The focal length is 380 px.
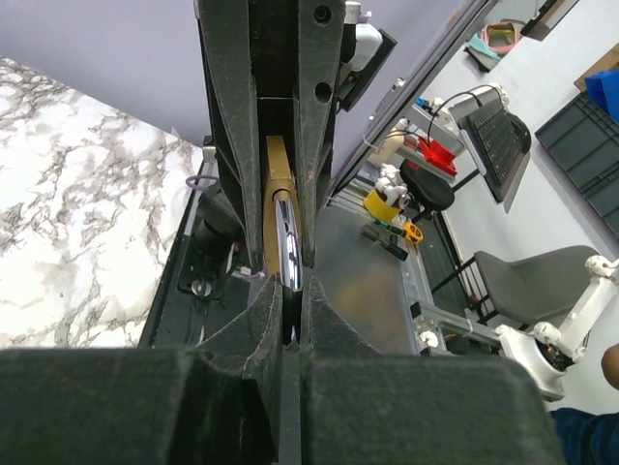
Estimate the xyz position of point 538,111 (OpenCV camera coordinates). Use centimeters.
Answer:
(156.4, -86.5, 259.3)

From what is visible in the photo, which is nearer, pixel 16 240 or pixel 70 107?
pixel 16 240

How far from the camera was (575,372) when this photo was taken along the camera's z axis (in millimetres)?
1859

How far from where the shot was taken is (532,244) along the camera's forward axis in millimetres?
2323

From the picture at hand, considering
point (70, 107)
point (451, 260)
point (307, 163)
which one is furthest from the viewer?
point (451, 260)

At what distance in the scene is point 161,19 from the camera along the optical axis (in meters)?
0.659

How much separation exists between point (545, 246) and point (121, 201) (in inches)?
92.93

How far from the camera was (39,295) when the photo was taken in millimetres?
461

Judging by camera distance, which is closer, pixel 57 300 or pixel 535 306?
pixel 57 300

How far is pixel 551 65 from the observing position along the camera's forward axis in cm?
260.1

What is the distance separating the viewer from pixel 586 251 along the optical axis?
6.369 ft

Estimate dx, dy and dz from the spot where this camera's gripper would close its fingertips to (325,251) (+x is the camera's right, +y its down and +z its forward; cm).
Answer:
(3.5, 1.1, 65.7)

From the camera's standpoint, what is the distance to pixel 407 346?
0.767 meters

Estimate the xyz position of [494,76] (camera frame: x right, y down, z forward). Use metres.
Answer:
(1.514, -1.333, 3.111)

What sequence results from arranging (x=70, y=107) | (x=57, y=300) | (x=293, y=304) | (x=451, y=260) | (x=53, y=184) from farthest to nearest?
(x=451, y=260) > (x=70, y=107) > (x=53, y=184) > (x=57, y=300) > (x=293, y=304)

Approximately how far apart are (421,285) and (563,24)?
276.9 cm

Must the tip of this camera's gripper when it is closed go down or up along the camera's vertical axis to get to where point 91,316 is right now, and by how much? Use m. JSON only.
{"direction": "down", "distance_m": 0.082}

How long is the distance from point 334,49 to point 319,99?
22 millimetres

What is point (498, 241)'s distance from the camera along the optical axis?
256.7 cm

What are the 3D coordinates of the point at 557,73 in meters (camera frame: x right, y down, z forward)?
(1.663, -1.109, 2.537)

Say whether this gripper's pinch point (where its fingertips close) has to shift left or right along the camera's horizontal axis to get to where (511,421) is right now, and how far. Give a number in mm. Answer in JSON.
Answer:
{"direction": "right", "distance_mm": 23}

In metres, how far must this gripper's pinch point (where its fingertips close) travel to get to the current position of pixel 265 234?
0.029

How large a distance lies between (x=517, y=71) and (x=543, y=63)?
0.730 ft

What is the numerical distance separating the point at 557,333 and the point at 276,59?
2.988 feet

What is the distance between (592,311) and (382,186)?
569mm

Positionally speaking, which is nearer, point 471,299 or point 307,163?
point 307,163

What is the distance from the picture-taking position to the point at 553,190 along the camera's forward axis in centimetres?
230.1
